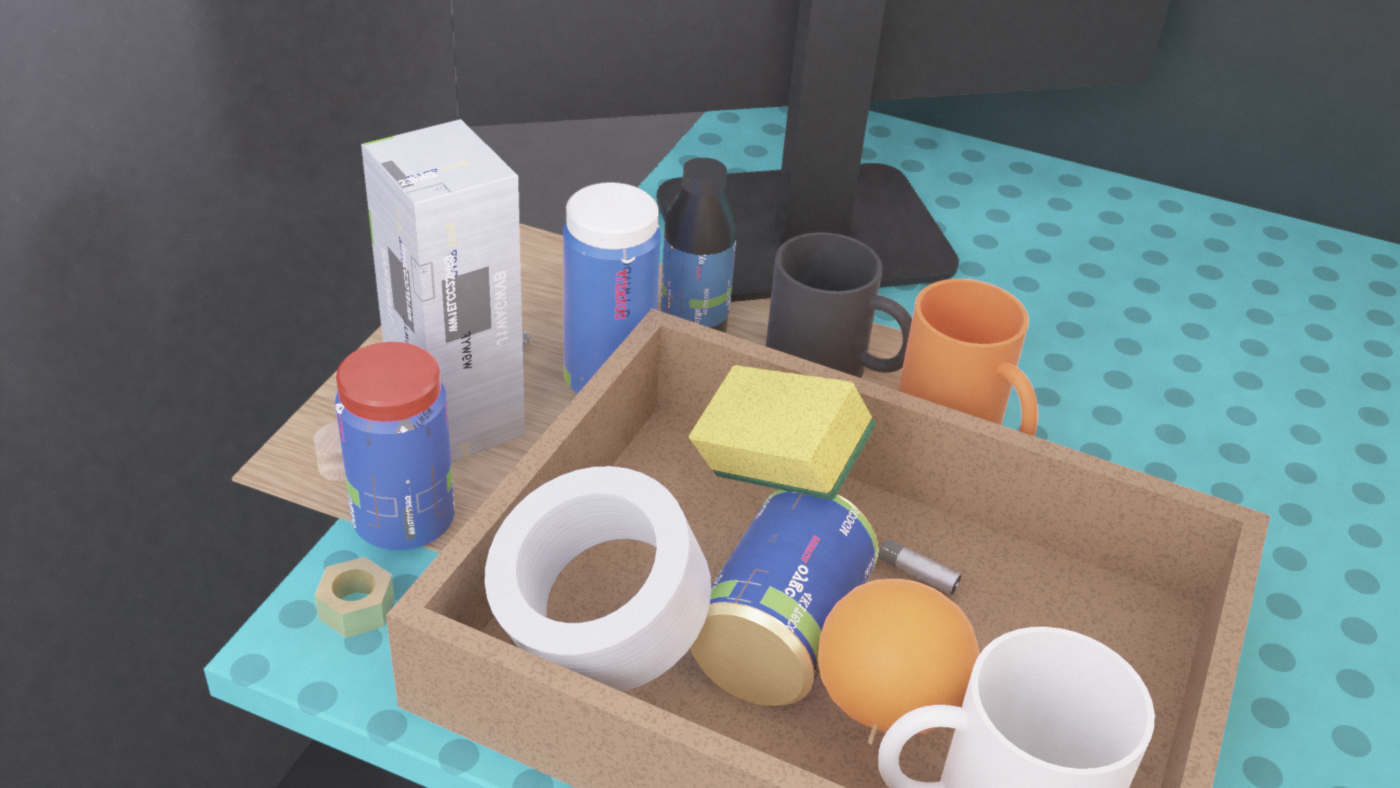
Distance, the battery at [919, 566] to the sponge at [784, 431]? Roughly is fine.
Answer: approximately 13 cm
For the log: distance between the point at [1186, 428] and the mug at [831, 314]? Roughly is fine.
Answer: approximately 27 cm
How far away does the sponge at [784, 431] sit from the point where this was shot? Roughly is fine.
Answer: approximately 77 cm
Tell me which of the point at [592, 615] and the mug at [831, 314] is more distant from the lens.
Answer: the mug at [831, 314]
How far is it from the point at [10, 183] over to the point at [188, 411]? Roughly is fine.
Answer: approximately 31 cm
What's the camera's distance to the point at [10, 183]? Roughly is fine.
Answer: approximately 96 cm
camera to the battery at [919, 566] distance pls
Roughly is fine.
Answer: approximately 83 cm
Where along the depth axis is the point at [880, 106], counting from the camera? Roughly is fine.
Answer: approximately 130 cm
